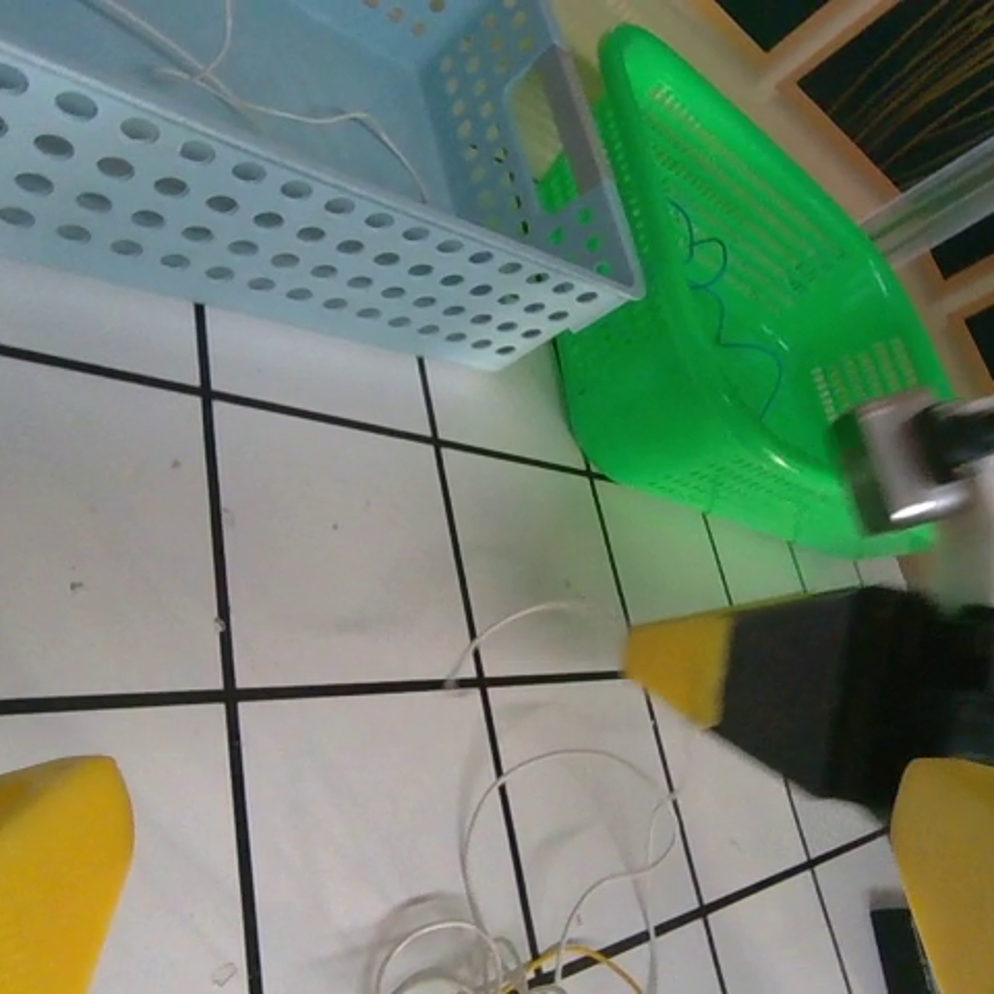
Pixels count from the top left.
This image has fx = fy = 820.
<question>if the hand moves 0.3 m straight ahead, does it still fall short of the pale blue perforated plastic basket at x=19, y=129</question>
<answer>No</answer>
<question>What direction, left or right, puts the gripper in line with the pale blue perforated plastic basket at x=19, y=129?</question>
<answer>left</answer>
<question>Find how much the pale blue perforated plastic basket at x=19, y=129 is above or below the end effector axis, per the wrist camera. (in m) Digits only. Use signs: + is up.</question>
<answer>+0.066</answer>
